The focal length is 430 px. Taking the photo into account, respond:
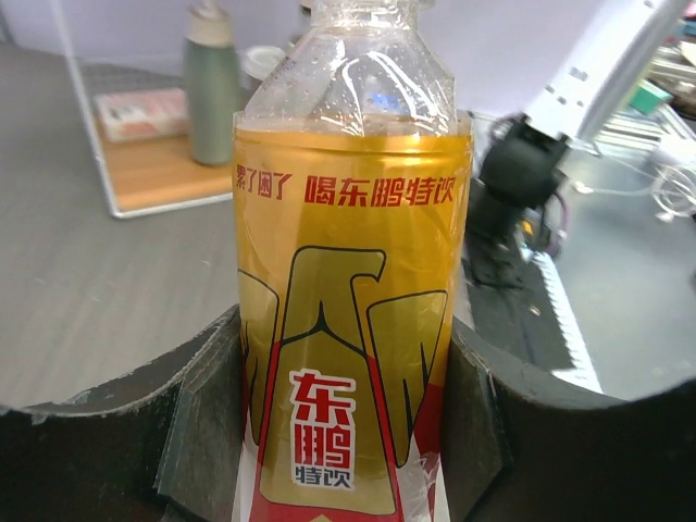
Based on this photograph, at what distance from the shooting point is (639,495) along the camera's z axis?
0.029 metres

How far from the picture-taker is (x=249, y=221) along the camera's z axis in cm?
9.5

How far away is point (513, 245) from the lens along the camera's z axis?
0.542m

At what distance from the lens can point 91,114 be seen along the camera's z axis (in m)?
0.543

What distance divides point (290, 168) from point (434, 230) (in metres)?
0.033

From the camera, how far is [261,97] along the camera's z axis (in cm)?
9.2

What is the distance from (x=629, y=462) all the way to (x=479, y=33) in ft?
2.544

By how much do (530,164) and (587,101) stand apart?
0.080m

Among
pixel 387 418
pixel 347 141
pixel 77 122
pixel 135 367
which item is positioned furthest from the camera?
pixel 77 122

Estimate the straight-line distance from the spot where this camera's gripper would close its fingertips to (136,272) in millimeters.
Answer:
347

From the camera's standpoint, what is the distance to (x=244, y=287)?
0.339 feet

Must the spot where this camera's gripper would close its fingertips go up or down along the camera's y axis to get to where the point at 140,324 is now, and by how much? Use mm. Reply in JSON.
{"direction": "down", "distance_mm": 38}

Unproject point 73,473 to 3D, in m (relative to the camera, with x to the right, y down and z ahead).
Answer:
(-0.022, 0.017, 0.034)

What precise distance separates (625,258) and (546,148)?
251 mm

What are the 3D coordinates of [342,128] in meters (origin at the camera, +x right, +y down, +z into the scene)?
(-0.001, -0.026, 0.084)

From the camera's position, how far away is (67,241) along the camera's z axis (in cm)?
43.5

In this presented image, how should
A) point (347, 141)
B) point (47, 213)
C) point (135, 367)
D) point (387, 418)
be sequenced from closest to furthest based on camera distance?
point (347, 141) < point (387, 418) < point (135, 367) < point (47, 213)

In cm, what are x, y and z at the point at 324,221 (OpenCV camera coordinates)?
(-0.5, -0.9, 8.8)

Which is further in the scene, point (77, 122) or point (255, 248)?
point (77, 122)

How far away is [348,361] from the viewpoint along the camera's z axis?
9.7 centimetres

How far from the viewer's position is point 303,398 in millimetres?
100

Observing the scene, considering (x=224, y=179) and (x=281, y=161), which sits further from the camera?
(x=224, y=179)

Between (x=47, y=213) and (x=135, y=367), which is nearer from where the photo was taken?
(x=135, y=367)

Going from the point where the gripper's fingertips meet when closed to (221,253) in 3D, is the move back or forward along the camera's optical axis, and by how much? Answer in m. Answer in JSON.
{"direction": "forward", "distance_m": 0.311}

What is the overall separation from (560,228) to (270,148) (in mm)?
595

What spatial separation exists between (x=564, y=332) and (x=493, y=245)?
0.131m

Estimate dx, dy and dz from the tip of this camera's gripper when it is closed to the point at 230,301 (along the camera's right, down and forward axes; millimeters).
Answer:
(-114, 20, 274)
